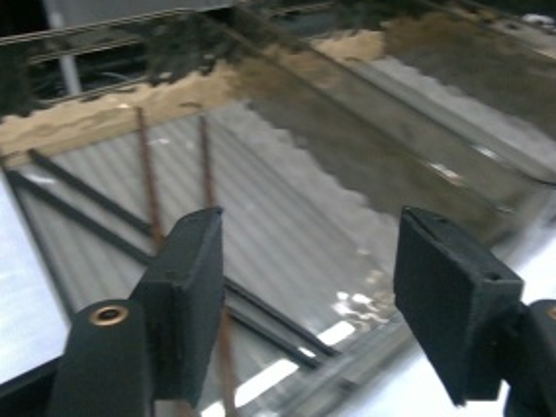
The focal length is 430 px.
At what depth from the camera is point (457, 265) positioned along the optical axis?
7.6 centimetres

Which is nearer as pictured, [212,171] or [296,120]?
[296,120]

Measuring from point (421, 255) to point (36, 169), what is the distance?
26.7 cm

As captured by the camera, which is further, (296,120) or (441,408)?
(296,120)

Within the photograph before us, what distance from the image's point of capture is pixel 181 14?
30.0 cm

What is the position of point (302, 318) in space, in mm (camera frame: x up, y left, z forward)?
(-55, -12, 214)

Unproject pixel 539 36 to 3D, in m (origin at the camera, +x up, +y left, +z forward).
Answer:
(0.134, -0.203, 0.332)

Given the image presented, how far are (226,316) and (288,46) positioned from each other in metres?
0.18

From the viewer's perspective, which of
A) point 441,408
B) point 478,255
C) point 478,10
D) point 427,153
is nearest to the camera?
point 478,255

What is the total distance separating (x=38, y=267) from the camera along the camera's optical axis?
0.22 meters

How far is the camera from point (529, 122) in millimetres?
325

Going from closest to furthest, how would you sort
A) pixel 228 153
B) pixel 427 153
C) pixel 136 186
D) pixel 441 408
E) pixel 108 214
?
1. pixel 441 408
2. pixel 427 153
3. pixel 108 214
4. pixel 136 186
5. pixel 228 153

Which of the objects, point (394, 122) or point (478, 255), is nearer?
point (478, 255)

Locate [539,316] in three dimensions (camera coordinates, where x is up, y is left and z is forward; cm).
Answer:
(-1.7, -4.1, 6.6)

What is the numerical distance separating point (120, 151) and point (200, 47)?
0.319 ft

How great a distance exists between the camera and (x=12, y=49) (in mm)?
251

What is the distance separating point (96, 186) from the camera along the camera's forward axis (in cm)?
27.0

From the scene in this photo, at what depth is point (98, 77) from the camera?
289 millimetres

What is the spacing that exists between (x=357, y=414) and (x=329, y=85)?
184 mm

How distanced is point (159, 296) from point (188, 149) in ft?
0.81

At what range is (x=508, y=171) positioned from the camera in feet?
0.63

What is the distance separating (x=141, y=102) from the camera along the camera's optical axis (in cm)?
31.9

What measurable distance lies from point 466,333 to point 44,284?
0.691 feet
